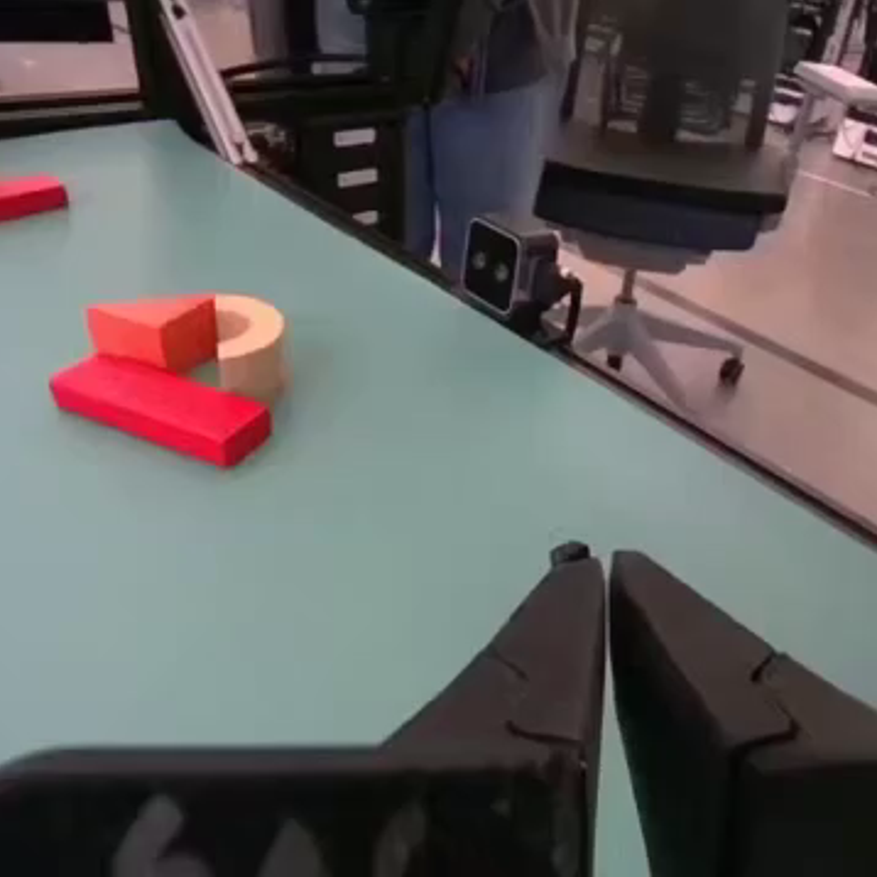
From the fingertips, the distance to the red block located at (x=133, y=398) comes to 284 millimetres.
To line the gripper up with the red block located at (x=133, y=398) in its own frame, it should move 178 millimetres to the left and 39 millimetres down.
